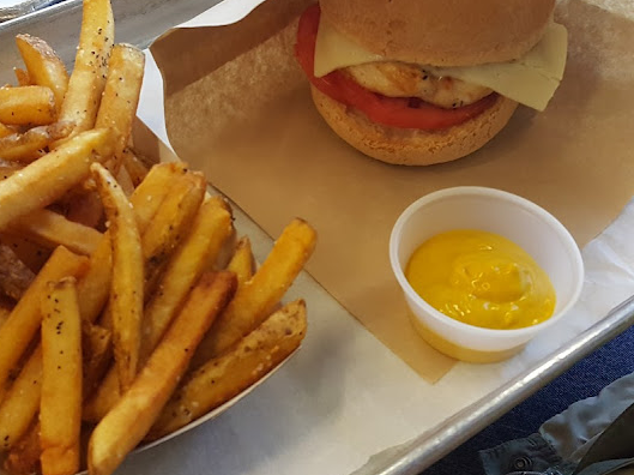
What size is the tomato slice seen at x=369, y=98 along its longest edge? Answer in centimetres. ~7.8 cm.
